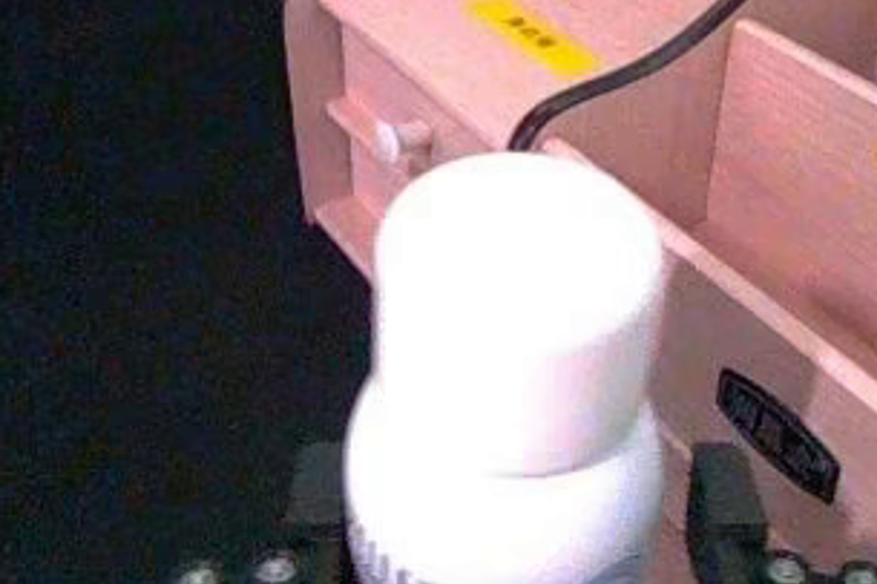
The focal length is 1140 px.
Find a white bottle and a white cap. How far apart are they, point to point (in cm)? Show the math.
White bottle: at (498, 450), depth: about 12.6 cm
White cap: at (519, 263), depth: about 12.3 cm
Difference across the image: about 2.1 cm
Depth difference = 12.6 - 12.3 = 0.3 cm
Distance = sqrt(difference across the image^2 + depth difference^2) = sqrt(2.1^2 + 0.3^2) = 2.1 cm
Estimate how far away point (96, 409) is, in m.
0.31
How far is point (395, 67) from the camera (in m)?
0.30
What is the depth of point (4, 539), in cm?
27.2
